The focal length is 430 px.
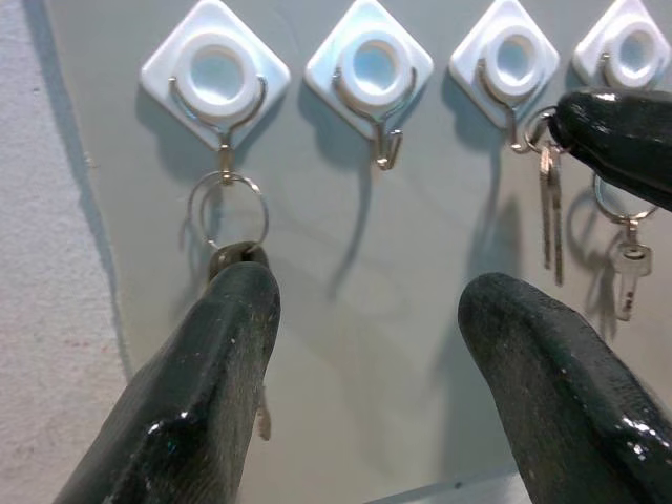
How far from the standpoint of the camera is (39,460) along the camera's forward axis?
7.03 inches

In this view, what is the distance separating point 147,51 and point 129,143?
0.106 feet

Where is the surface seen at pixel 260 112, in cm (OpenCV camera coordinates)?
(-3.0, -5.1, 16.0)

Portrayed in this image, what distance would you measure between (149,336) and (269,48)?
0.123m

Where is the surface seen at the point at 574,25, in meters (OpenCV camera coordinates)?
(0.104, -0.099, 0.189)

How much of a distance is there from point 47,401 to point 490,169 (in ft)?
0.701

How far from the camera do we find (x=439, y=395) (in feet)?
0.696

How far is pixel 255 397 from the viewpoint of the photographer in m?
0.084

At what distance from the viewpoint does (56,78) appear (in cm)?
14.8

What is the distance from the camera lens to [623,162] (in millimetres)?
147

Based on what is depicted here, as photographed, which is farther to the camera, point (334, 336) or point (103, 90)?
point (334, 336)

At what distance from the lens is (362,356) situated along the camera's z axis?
196mm

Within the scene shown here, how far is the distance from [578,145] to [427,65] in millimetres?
65

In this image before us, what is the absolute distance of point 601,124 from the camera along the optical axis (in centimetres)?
14.7

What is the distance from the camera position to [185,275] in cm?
17.0

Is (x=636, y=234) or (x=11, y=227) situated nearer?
(x=11, y=227)

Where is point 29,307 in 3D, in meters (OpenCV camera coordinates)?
(-0.121, 0.023, 0.165)

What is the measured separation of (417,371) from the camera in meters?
0.206

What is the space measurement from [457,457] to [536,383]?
17.9 centimetres

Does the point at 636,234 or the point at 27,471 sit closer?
the point at 27,471
